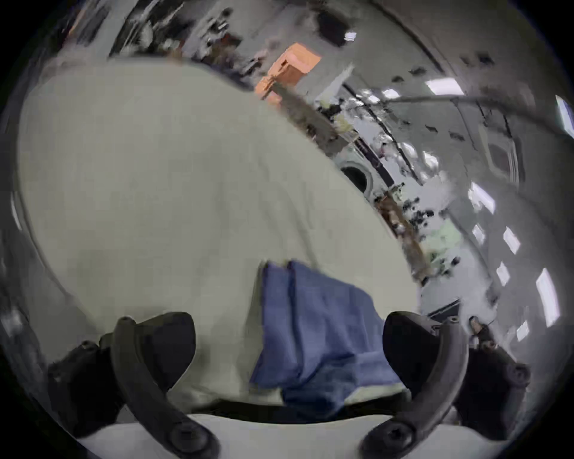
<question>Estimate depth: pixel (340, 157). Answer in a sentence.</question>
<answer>Relative to the camera, pixel (340, 157) sits at a depth of 135 cm.</answer>
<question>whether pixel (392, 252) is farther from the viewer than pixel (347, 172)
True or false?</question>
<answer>false</answer>
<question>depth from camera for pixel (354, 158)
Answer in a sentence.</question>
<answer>The camera is separated from pixel (354, 158) by 132 cm.</answer>
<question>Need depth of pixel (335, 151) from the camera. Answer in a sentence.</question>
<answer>The distance from the camera to pixel (335, 151) comes out to 142 cm.</answer>
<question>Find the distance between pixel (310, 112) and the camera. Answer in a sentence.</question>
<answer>The depth of pixel (310, 112) is 124 cm.</answer>
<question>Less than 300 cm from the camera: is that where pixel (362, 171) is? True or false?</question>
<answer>true</answer>
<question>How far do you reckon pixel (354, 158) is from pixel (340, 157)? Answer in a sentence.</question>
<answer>Measured in 3D, the distance from pixel (354, 158) to pixel (340, 157) is 12 cm.</answer>
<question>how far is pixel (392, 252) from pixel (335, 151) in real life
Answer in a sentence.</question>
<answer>Measured in 3D, the distance from pixel (335, 151) to pixel (392, 252) is 106 cm.</answer>
